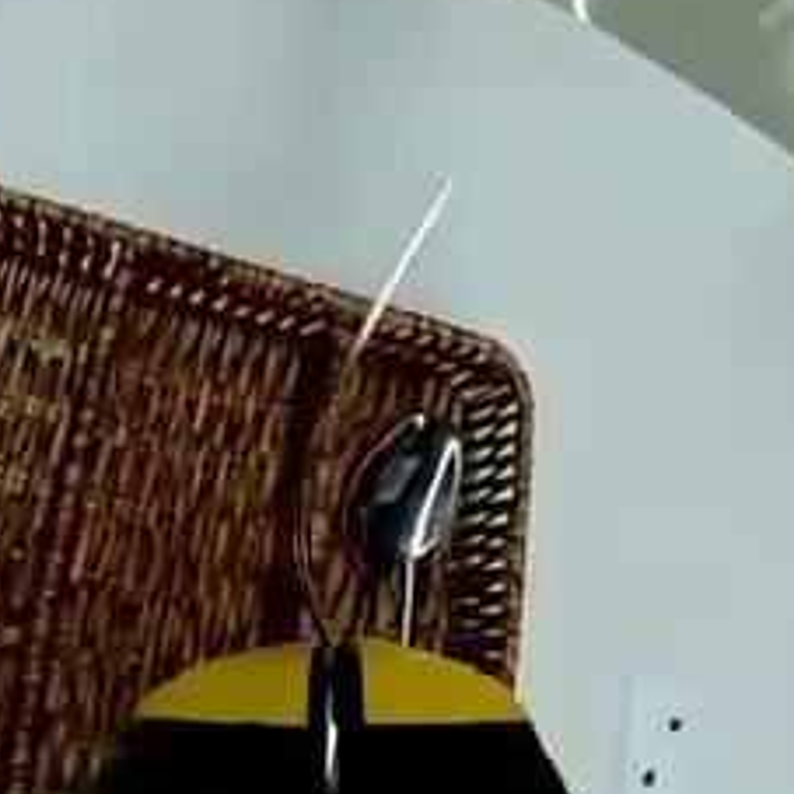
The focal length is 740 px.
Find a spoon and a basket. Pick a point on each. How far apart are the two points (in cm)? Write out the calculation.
Spoon: at (403, 494), depth ≈ 28.4 cm
Basket: at (54, 459), depth ≈ 26.1 cm
Offset in the image plane ≈ 13.4 cm
Depth offset = 28.4 − 26.1 = 2.3 cm
Straight-line distance = √(offset in the image plane² + depth offset²) = √(13.4² + 2.3²) = 13.6 cm
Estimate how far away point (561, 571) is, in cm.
33.4
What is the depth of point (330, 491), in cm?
29.7
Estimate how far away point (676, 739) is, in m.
0.322
